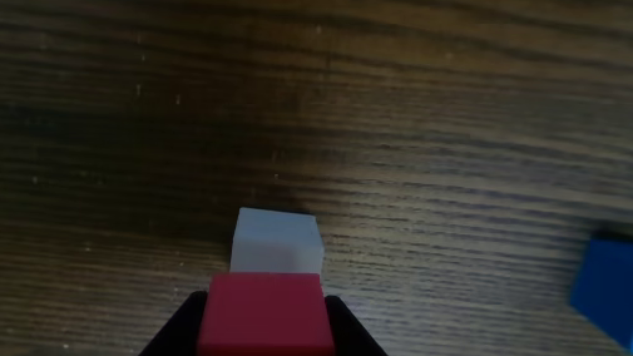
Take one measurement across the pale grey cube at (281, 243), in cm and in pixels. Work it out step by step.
Real size ~ 2.5 cm
Edge pixels: (233, 239), (323, 247)
Size in the image = sqrt((323 - 233)**2 + (247 - 239)**2) = 90 px
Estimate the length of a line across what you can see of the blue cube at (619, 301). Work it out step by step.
Real size ~ 3.4 cm
Edge pixels: (619, 240), (619, 344)
Size in the image = 344 - 240 = 104 px
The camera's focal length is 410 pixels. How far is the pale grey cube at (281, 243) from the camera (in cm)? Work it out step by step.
Distance = focal length * real size / size in the image = 410 * 2.5 / 90 = 11.4 cm
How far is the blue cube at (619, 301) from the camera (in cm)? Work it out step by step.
Distance = focal length * real size / size in the image = 410 * 3.4 / 104 = 13.4 cm
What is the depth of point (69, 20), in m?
0.127
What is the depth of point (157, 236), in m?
0.142
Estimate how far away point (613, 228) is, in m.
0.138
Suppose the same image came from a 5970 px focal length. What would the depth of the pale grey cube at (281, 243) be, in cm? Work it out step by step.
Distance = focal length * real size / size in the image = 5970 * 2.5 / 90 = 165.8 cm
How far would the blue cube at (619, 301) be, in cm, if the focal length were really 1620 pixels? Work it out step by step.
Distance = focal length * real size / size in the image = 1620 * 3.4 / 104 = 53.0 cm
